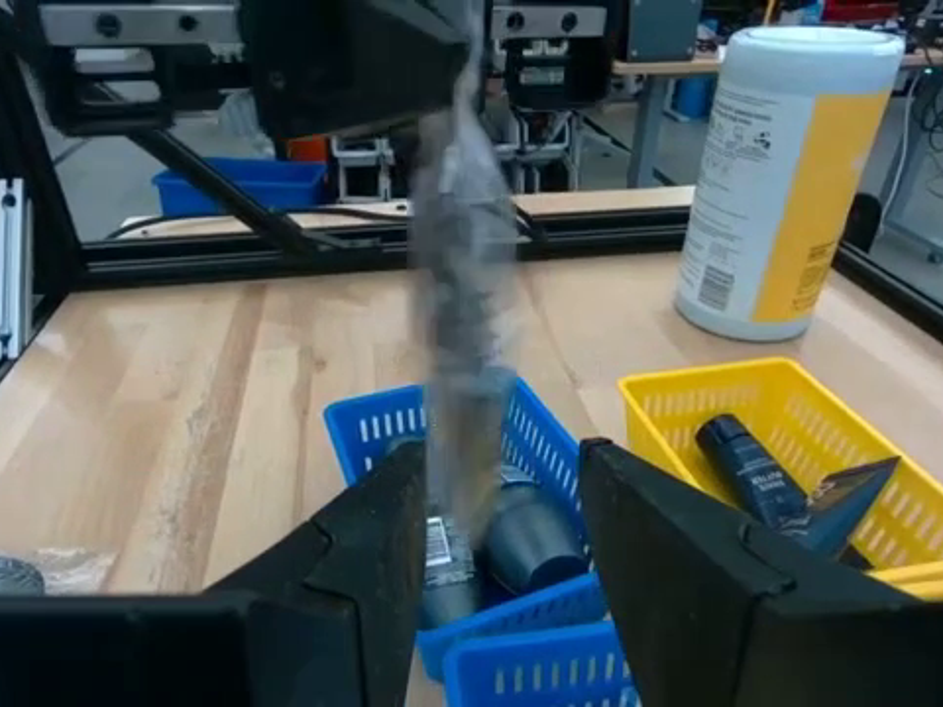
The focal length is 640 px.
Which way should the yellow tray at x=924, y=539 slide to reach the farther side edge of the photo, right or left?
Answer:
left
If the left half of the photo were blacked out, could you still see the part of the yellow tray at x=924, y=539?
Answer:
yes
